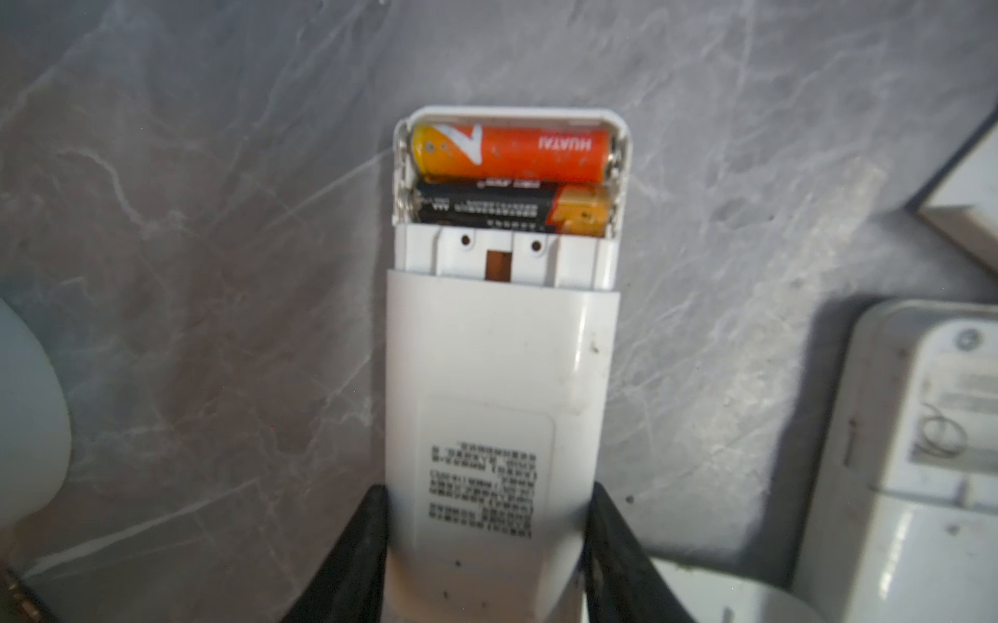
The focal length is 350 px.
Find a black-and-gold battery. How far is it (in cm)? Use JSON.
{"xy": [494, 204], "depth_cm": 7.7}
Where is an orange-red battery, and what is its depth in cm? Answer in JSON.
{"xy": [480, 152], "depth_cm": 7.5}
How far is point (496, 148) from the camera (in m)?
0.074
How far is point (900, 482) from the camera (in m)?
0.071
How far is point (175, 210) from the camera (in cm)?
10.8
